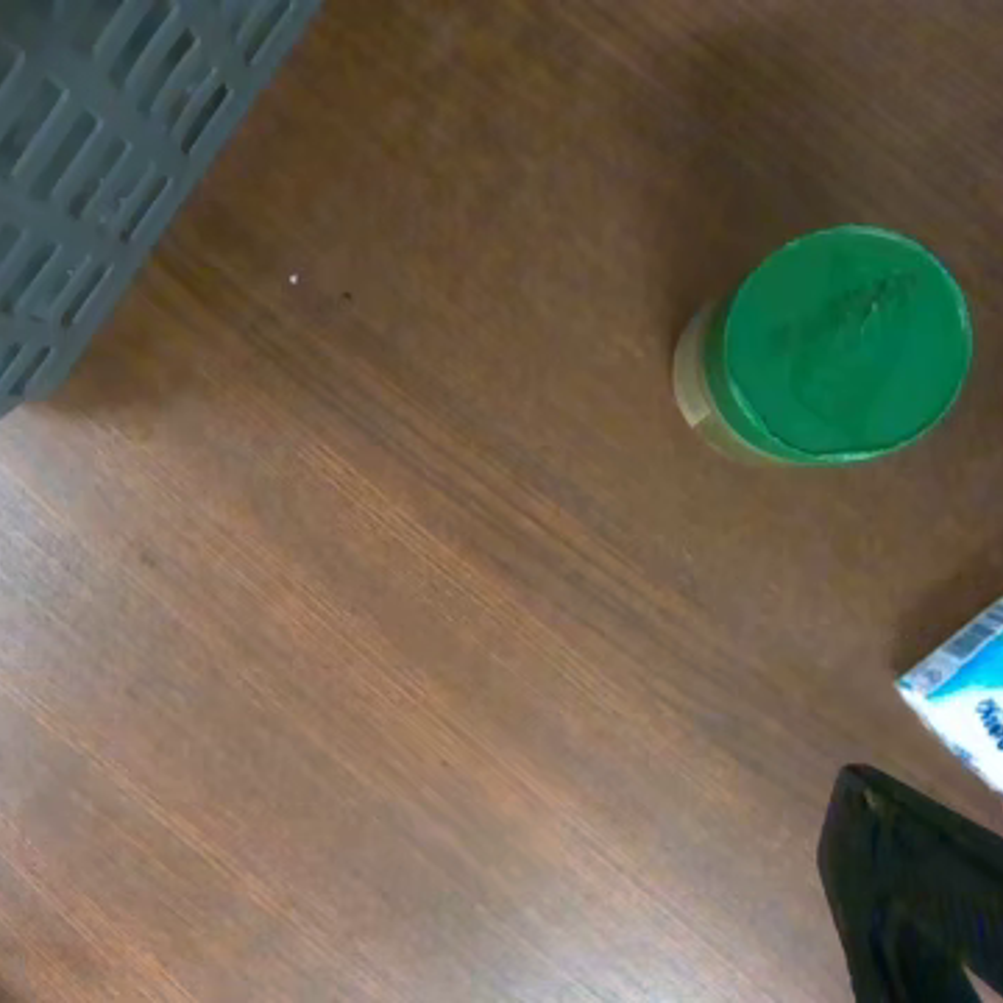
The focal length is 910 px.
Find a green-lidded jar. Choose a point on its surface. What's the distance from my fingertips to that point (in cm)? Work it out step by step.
Where the fingertips would meet: pixel (377, 824), depth ≈ 9.5 cm
Green-lidded jar: pixel (817, 363), depth ≈ 25.3 cm
Ahead = object depth - fingertip depth = 25.3 - 9.5 = 15.8 cm
Right of the fingertips ≈ 12.2 cm
Down from the fingertips ≈ -7.3 cm
Total distance = √(ahead² + right² + down²) = √(15.8² + 12.2² + (-7.3)²) = 21.3 cm
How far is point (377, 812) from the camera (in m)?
0.365
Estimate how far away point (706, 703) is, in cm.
34.4
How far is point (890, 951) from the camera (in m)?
0.083
